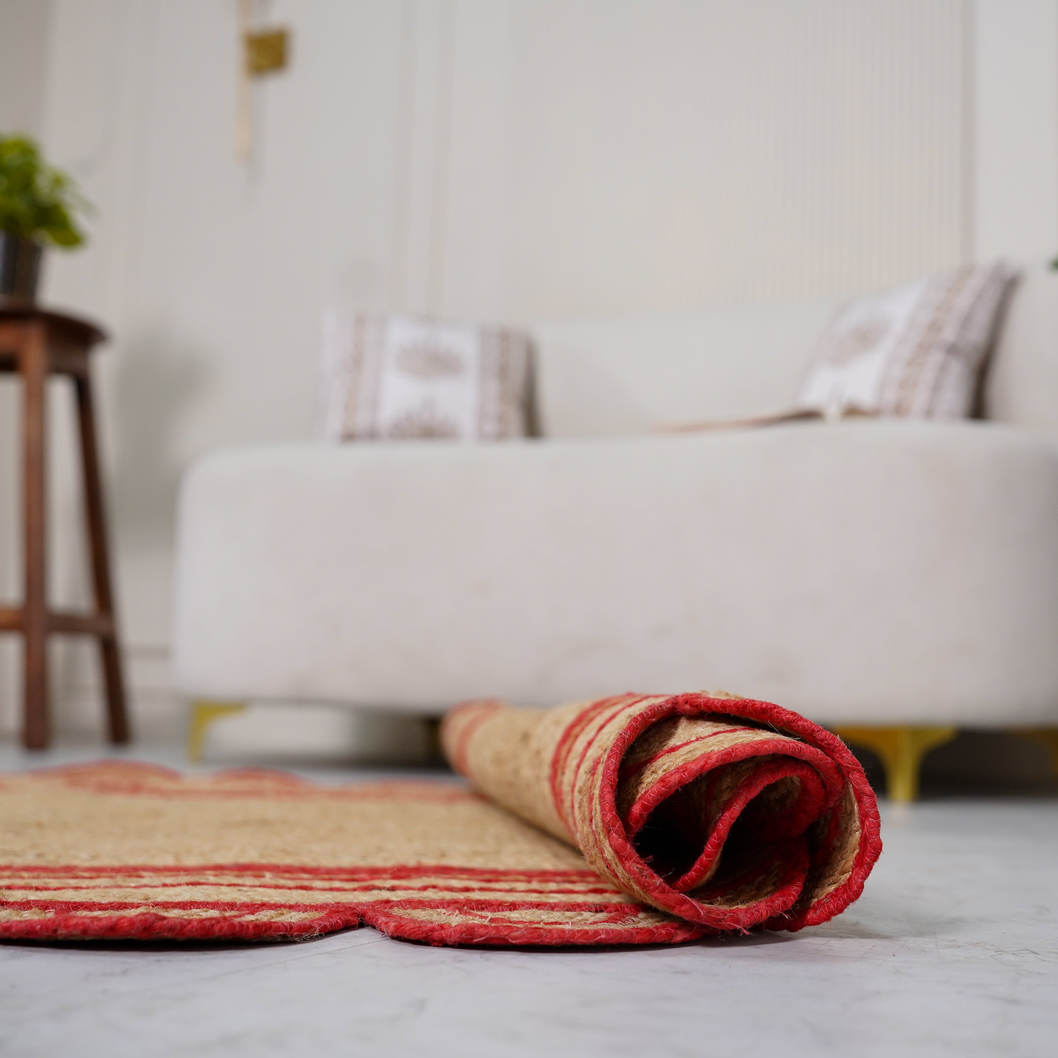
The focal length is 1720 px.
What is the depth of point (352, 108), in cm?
354.4
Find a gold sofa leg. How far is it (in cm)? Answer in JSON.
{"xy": [899, 752], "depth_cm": 224.0}
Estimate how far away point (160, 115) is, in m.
3.700
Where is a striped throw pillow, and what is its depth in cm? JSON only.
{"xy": [910, 348], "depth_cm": 258.6}
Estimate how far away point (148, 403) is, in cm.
361.7
